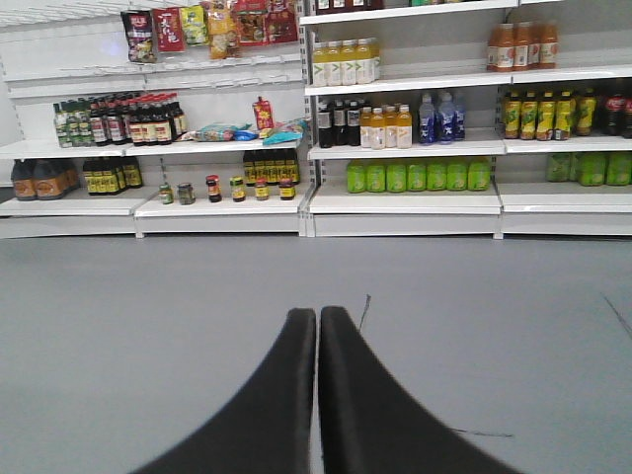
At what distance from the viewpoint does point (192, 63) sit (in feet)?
8.544

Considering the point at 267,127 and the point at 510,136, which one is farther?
the point at 267,127

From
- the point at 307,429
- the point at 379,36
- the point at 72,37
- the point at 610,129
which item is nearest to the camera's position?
the point at 307,429

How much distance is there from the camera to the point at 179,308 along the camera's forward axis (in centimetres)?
185.7

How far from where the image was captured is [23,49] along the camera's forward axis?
263.2cm

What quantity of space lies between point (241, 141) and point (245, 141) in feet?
0.062

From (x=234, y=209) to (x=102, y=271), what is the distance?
0.658 meters

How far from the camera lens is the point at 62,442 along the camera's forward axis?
1.340 metres

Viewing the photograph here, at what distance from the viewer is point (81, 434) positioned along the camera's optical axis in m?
1.364

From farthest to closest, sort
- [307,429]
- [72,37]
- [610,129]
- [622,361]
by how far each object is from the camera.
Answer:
[72,37] → [610,129] → [622,361] → [307,429]

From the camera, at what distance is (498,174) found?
2509mm

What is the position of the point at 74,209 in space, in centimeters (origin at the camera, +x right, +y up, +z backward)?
(-126.3, 6.8, -260.9)

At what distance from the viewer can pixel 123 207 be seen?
2551 millimetres

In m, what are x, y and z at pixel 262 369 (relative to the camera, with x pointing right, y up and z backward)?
(-0.009, -0.026, -0.087)

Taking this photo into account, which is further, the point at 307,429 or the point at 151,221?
the point at 151,221

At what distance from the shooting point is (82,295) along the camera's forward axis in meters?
2.027

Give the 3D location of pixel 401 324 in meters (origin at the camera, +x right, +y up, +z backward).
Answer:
(0.292, -0.341, -1.637)

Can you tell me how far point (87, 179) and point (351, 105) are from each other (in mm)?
1529

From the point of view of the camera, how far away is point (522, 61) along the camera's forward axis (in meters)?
2.114

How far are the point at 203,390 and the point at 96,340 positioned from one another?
48.8 centimetres

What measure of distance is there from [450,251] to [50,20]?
231.2cm

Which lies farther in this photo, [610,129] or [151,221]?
[151,221]

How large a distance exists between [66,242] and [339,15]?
5.822 feet
